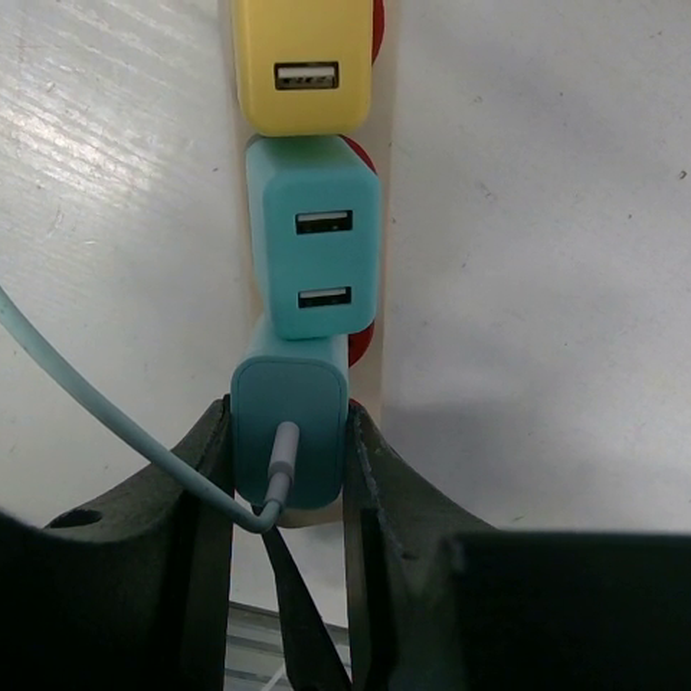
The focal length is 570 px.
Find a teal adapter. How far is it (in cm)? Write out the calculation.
Pixel: (287, 380)
Edge pixels: (230, 408), (346, 418)
Span in the image = √((346 − 230)² + (418 − 408)²) = 116 px
Real span ≈ 2.7 cm
Distance = focal length × real span ÷ span in the image = 570 × 2.7 ÷ 116 = 13.3 cm
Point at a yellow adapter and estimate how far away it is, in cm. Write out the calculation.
Pixel: (303, 51)
Edge pixels: (236, 68), (370, 68)
Span in the image = 370 − 236 = 134 px
Real span ≈ 2.6 cm
Distance = focal length × real span ÷ span in the image = 570 × 2.6 ÷ 134 = 11.1 cm
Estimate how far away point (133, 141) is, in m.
0.181
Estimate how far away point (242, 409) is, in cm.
13.2
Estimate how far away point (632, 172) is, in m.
0.206
